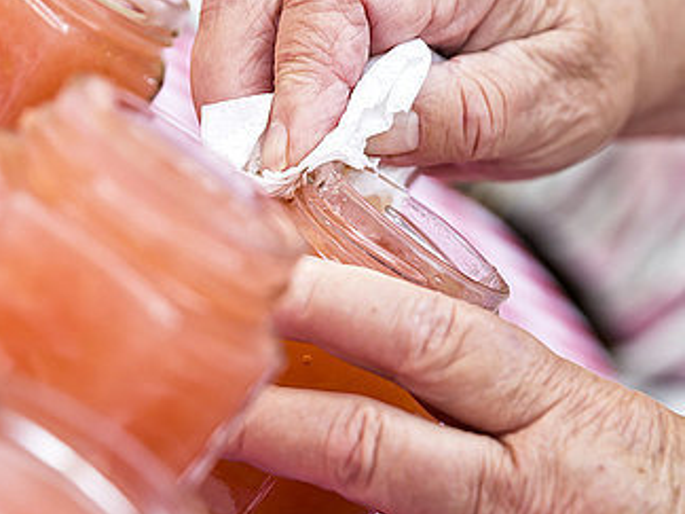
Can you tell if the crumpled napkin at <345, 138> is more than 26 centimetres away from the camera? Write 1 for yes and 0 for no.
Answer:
1
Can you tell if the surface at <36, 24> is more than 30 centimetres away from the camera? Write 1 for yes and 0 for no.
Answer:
1
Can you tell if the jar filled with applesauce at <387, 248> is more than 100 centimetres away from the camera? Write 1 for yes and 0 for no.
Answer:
0
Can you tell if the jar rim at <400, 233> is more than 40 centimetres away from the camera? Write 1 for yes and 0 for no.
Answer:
1
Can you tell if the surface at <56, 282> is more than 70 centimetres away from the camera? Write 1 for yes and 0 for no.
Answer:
0
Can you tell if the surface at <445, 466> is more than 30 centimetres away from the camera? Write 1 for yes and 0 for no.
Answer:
1
